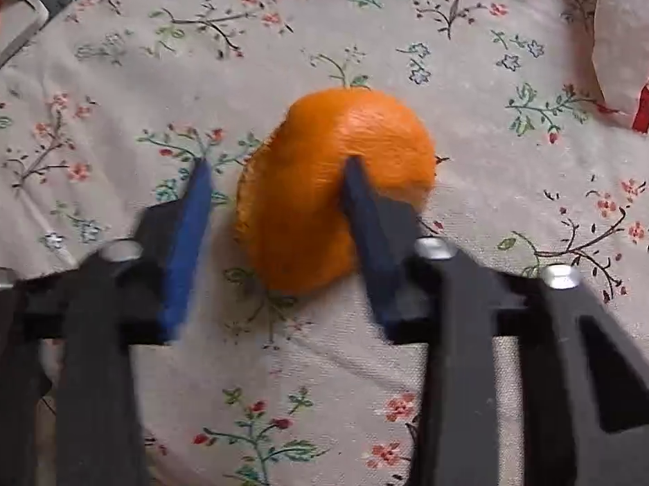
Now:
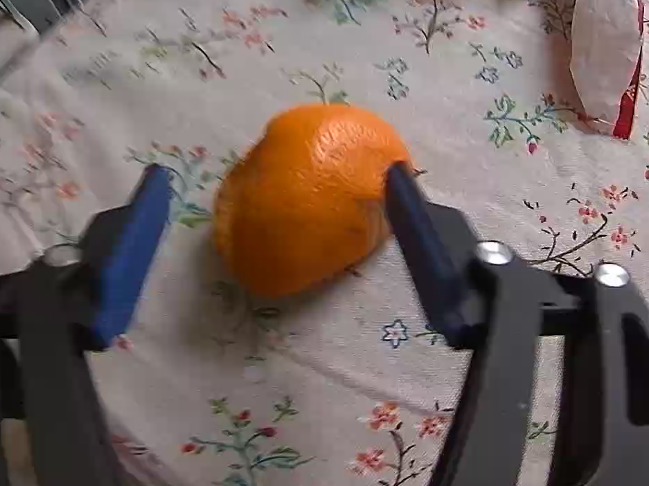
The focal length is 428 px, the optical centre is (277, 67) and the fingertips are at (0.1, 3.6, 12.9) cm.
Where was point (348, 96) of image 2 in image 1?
[369, 80]
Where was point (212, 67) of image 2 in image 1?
[230, 47]
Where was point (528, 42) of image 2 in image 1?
[549, 31]
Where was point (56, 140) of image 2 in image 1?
[67, 120]
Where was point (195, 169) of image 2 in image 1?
[212, 152]
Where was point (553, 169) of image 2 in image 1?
[573, 161]
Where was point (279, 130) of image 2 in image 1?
[305, 113]
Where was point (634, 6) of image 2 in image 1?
out of view
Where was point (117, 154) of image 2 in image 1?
[131, 135]
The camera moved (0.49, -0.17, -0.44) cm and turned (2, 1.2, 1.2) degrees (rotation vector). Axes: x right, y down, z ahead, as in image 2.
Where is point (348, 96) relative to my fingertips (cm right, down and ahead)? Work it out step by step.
Same point in image 1: (369, 80)
Lens distortion: too large to triangulate
Estimated depth ≈ 18.8 cm
Right of the camera = (x − centre x) × depth ÷ focal length = (348 − 277) × 18.8 ÷ 428 = 3.1 cm
Down from the camera = (y − centre y) × depth ÷ focal length = (96 − 67) × 18.8 ÷ 428 = 1.3 cm
From the fingertips = (right, down, depth) − fingertips = (3.1, 1.3, 18.8) − (0.1, 3.6, 12.9) = (3.0, -2.3, 5.9) cm
Would closing now pinch that exact spot? no
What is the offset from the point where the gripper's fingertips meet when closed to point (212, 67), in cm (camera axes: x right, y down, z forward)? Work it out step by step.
Same point in image 1: (230, 47)
Lens distortion: small
Without the rotation = (230, 47) rotated by (-2, -1.2, -1.2) degrees = (221, 63)
Shift in x = 221 − 212 = 9 px, too small to triangulate
Estimated depth ≈ 20.8 cm
Right of the camera = (x − centre x) × depth ÷ focal length = (212 − 277) × 20.8 ÷ 428 = -3.2 cm
Down from the camera = (y − centre y) × depth ÷ focal length = (67 − 67) × 20.8 ÷ 428 = 0.0 cm
From the fingertips = (right, down, depth) − fingertips = (-3.2, 0.0, 20.8) − (0.1, 3.6, 12.9) = (-3.3, -3.6, 7.9) cm
Would closing now pinch that exact spot? no
